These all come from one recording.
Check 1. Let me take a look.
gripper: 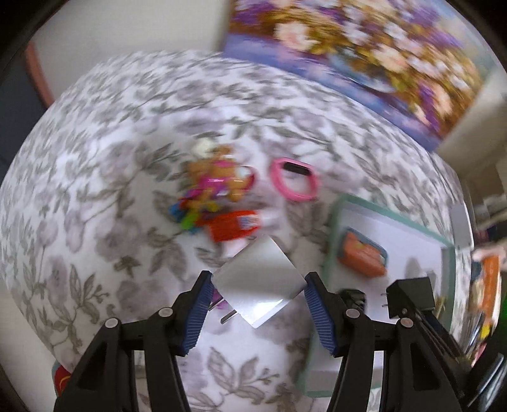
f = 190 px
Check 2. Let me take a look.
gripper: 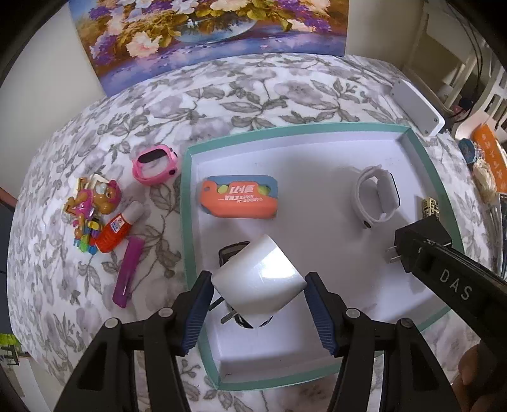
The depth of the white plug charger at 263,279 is ten centimetres.
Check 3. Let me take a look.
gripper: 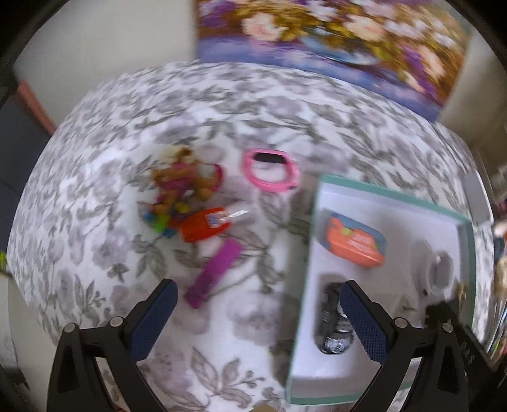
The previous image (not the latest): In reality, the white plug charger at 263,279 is four centimetres wide.
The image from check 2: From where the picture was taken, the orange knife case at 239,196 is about seventeen centimetres away.
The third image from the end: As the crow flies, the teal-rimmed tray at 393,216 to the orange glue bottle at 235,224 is twenty-one centimetres.
